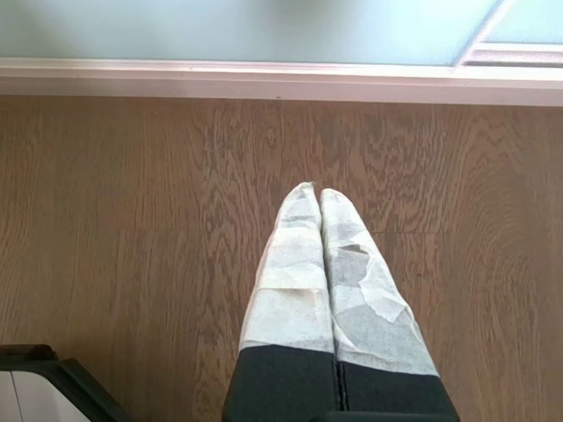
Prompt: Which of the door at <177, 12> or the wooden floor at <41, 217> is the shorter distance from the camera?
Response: The door

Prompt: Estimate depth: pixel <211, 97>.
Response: 73.3 centimeters

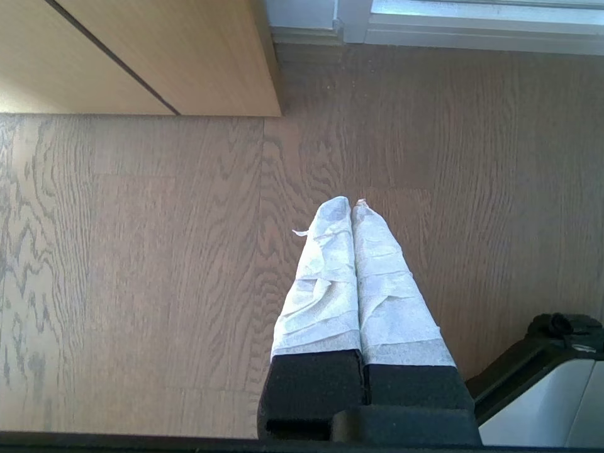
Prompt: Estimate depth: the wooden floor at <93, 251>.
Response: 64.9 centimeters

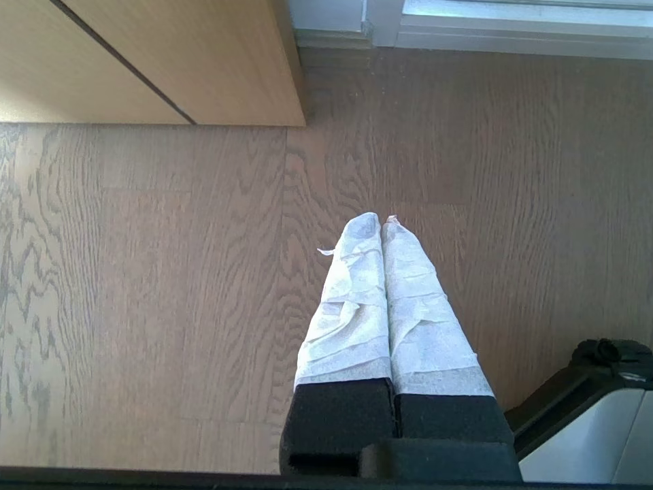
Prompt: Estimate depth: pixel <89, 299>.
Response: 65.2 centimeters

